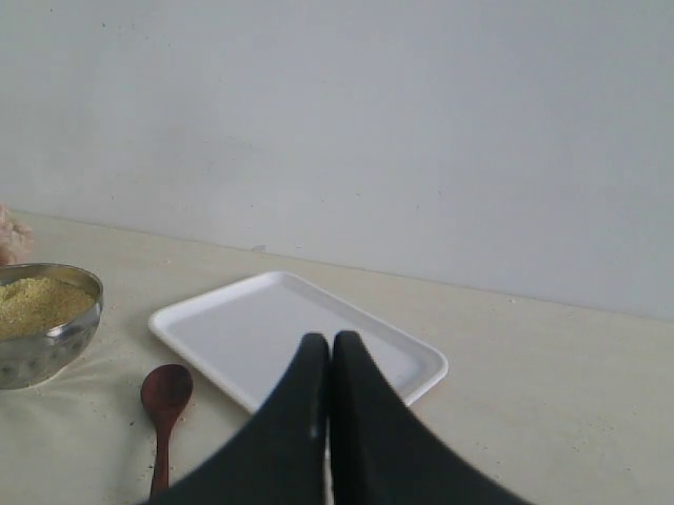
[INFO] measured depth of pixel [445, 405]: 46 centimetres
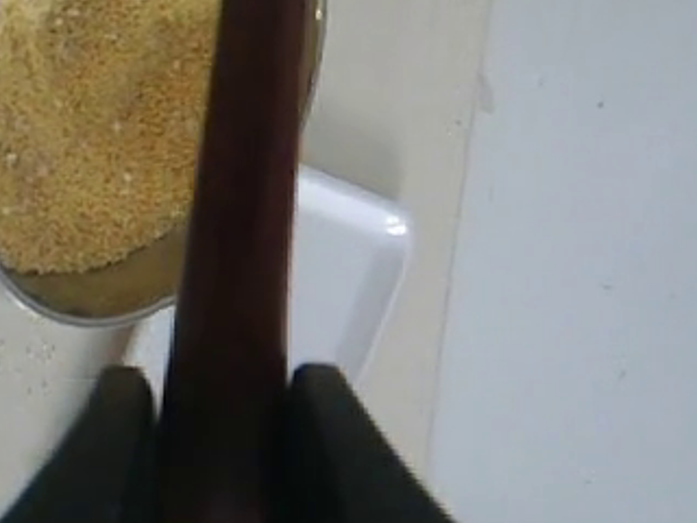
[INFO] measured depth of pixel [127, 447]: 10 centimetres
